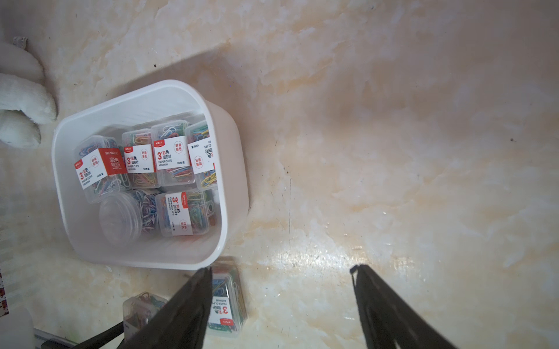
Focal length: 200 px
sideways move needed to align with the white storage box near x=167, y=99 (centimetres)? 11.8 cm left
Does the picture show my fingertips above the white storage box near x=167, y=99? no
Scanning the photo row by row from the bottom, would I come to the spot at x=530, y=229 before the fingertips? no
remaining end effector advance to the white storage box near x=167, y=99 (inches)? 5.7 in
